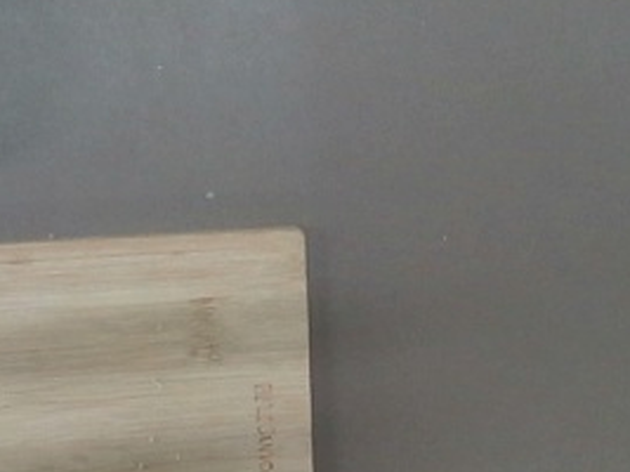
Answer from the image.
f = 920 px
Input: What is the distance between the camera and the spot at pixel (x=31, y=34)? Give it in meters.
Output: 0.467
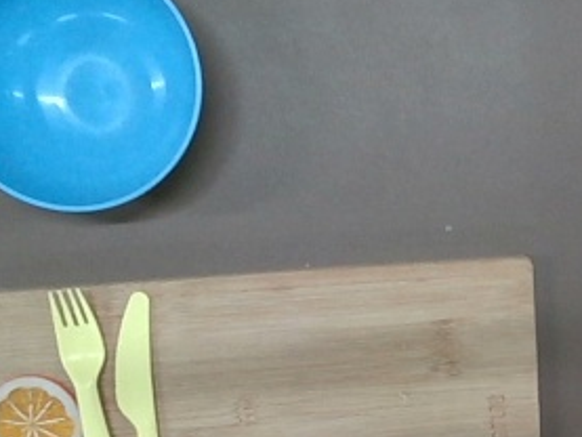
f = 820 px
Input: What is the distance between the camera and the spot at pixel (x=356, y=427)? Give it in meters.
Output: 0.489
